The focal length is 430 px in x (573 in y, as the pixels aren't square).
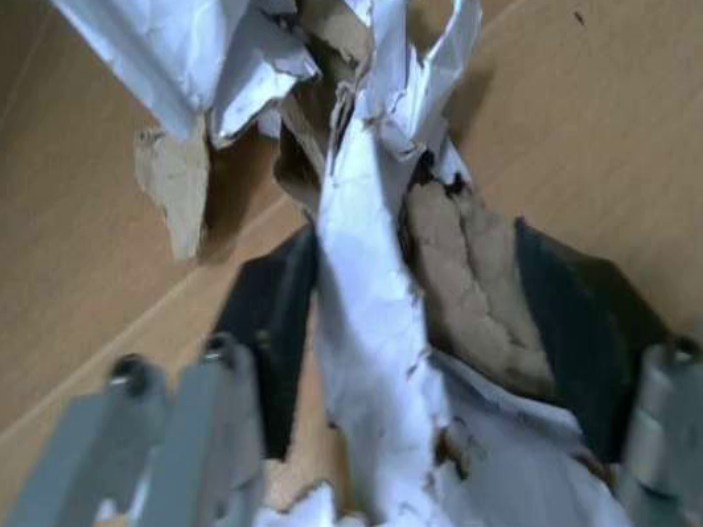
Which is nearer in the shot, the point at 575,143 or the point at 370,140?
the point at 370,140

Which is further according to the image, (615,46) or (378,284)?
(615,46)

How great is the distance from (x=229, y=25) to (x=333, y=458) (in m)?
0.09

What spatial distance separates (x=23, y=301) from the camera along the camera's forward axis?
157 millimetres

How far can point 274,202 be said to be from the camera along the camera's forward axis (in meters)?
0.15

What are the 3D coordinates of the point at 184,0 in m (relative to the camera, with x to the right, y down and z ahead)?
(-0.036, -0.042, 0.091)

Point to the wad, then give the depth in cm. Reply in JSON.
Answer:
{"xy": [365, 262], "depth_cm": 10.8}

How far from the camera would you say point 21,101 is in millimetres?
185

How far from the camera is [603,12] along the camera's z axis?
158 millimetres

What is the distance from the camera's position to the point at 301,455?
12.7cm

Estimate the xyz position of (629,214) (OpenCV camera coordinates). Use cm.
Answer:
(9.1, -1.2, 13.4)

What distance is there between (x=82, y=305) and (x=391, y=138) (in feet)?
0.39

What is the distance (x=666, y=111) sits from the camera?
0.14 meters

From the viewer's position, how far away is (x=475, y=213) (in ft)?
0.45

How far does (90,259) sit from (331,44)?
106 mm

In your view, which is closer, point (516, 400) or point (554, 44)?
point (516, 400)

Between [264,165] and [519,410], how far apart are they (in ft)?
0.34

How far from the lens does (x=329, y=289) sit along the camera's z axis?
114 mm
